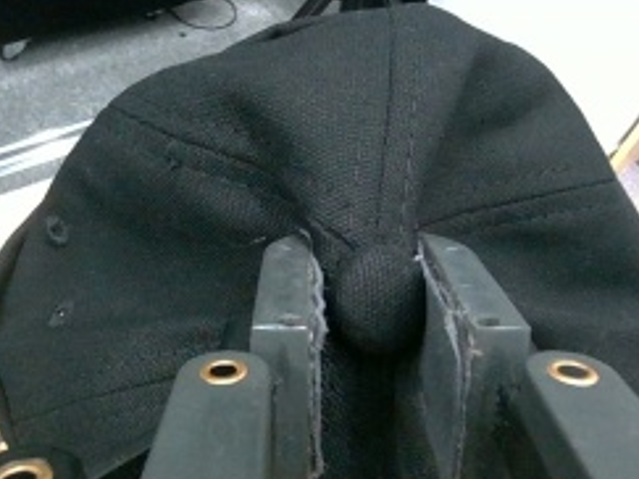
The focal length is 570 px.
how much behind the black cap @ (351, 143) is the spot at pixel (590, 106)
About 1.35 metres

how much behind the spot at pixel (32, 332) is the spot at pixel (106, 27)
About 1.51 metres

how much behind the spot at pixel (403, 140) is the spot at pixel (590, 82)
About 1.32 metres

